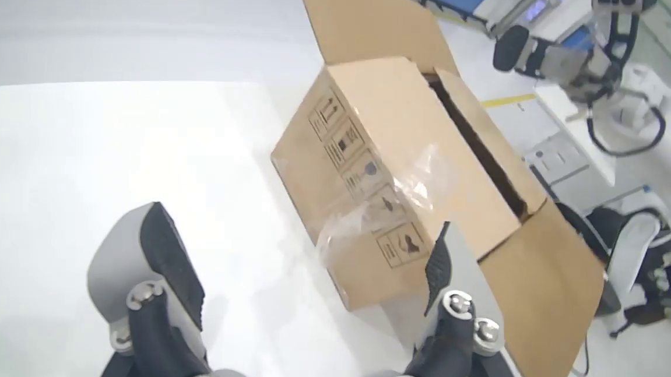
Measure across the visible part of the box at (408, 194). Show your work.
Physical size ≈ 29.1 cm
Endpoints: (322, 253), (500, 133)
Apparent size = √((500 − 322)² + (253 − 133)²) = 215 px
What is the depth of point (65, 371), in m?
0.20
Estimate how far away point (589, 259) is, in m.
0.34
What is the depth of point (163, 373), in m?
0.07
